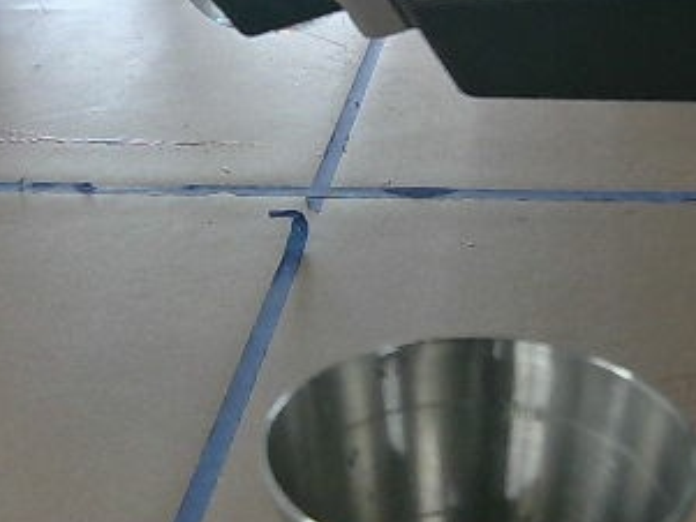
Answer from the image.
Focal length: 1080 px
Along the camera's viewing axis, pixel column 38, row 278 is 21.3 inches out.
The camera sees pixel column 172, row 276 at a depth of 21.0 inches.
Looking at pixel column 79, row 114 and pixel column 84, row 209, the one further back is pixel column 79, row 114.
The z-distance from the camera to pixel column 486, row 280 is 19.9 inches.
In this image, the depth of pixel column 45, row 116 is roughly 27.6 inches.
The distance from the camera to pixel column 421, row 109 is 26.3 inches.
